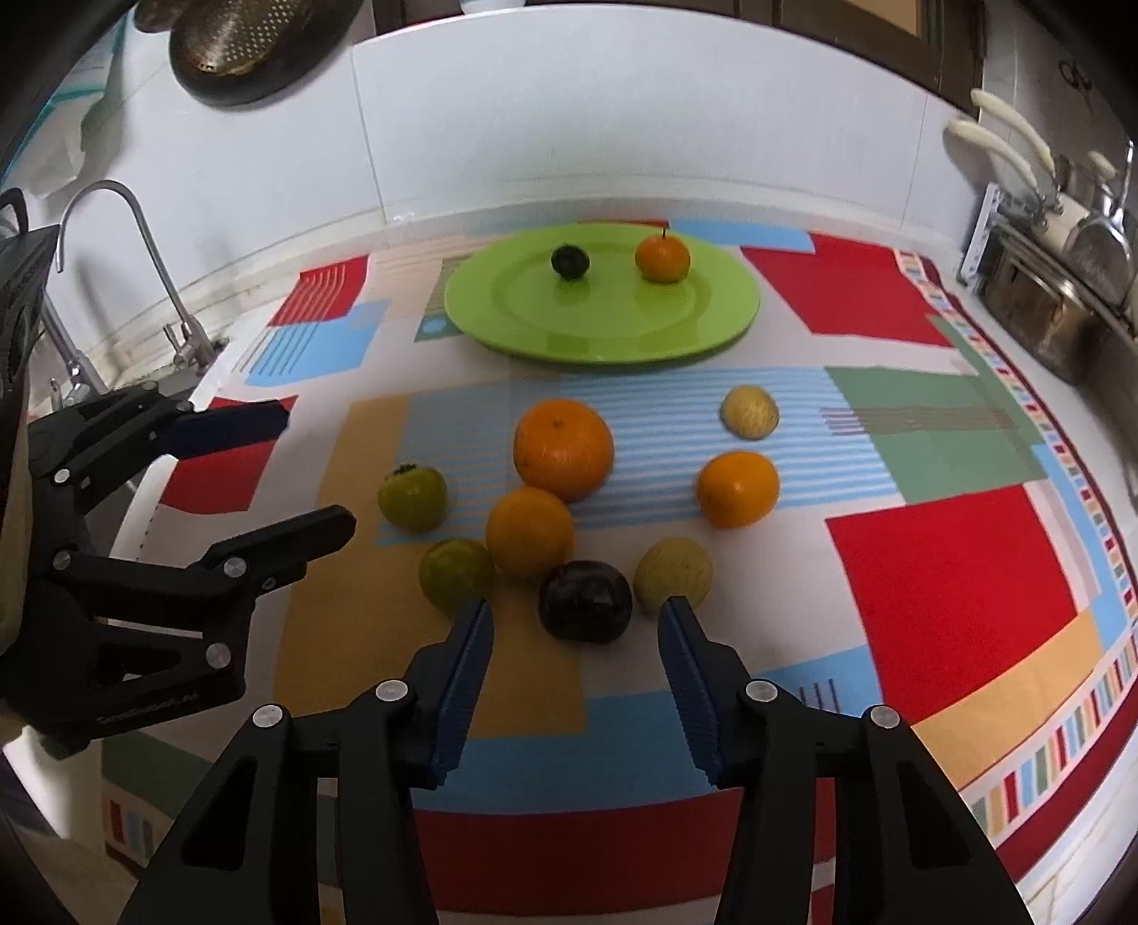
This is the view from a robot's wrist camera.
**Question:** Hey, which is nearer the camera, the green fruit at (412, 496) or the dark fruit at (587, 598)?
**Answer:** The dark fruit is closest.

**Question:** distance from camera to the yellow fruit at (677, 566)?
**Answer:** The yellow fruit at (677, 566) sits about 14.2 cm away.

**Question:** What width must the gripper clear to close on the dark fruit at (587, 598)?
**Answer:** It's about 3.0 cm across.

